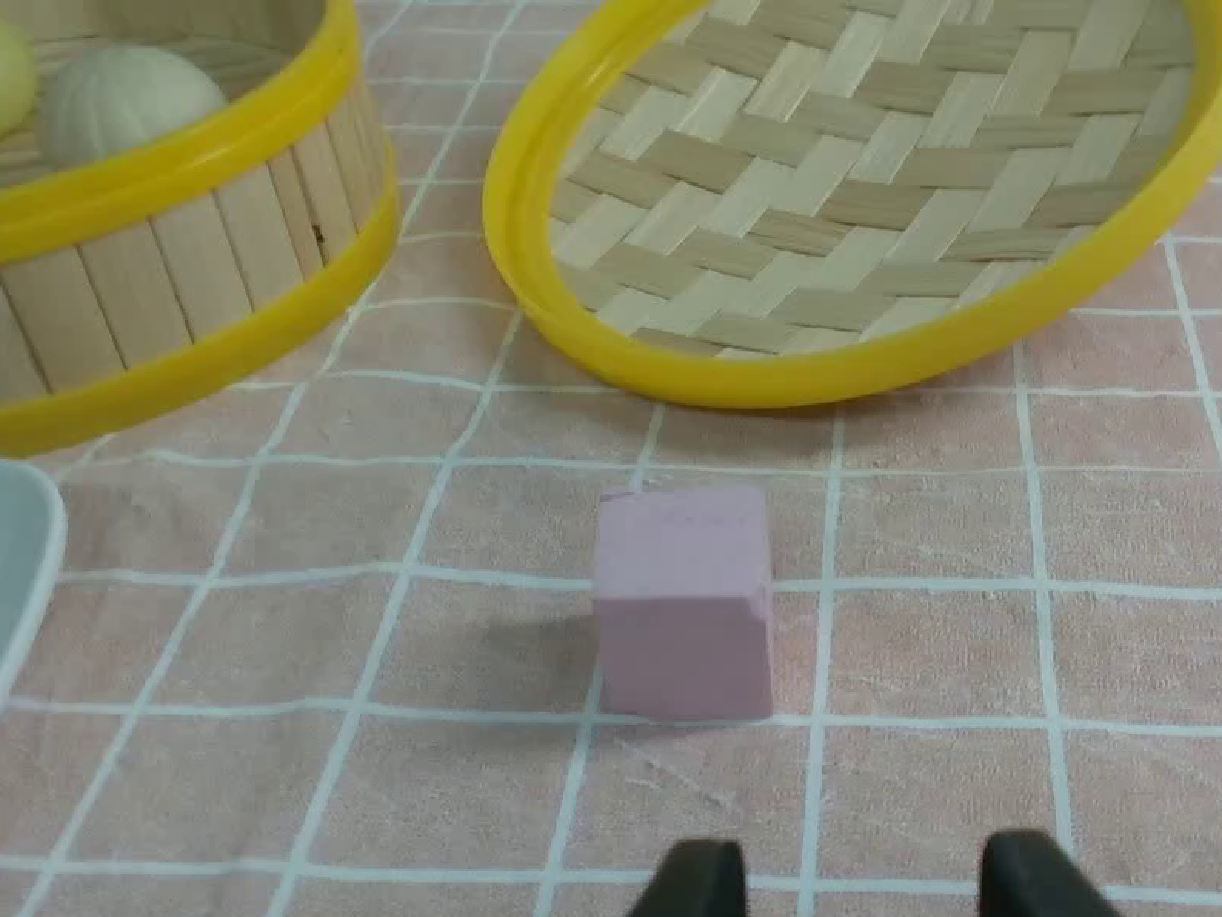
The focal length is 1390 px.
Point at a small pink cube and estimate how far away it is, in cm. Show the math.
Location: (681, 551)
Edge pixels: (681, 491), (684, 719)
Size in the image = √((684 - 681)² + (719 - 491)²) = 228 px
Actual size ≈ 4.7 cm
Depth = focal length · actual size / size in the image = 1390 · 4.7 / 228 = 28.7 cm
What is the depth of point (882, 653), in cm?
30.1
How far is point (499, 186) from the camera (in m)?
0.429
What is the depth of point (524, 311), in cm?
41.2
